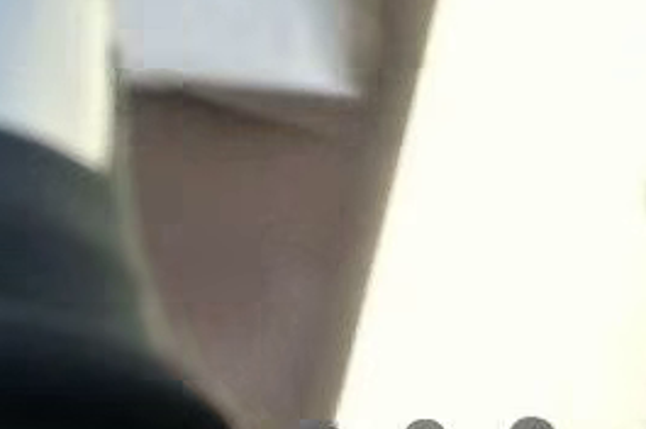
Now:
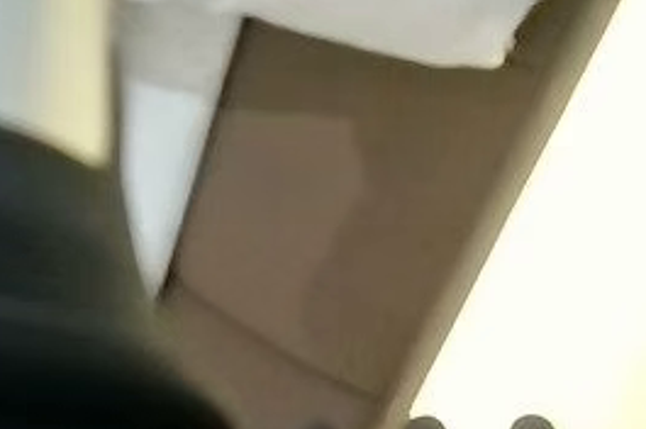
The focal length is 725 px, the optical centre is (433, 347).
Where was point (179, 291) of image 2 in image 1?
hidden
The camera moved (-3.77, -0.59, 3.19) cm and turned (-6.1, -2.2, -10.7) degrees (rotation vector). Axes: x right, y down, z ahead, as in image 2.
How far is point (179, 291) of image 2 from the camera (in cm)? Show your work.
Match in image 1: hidden, so can't triangulate
Estimated depth ≈ 38.5 cm
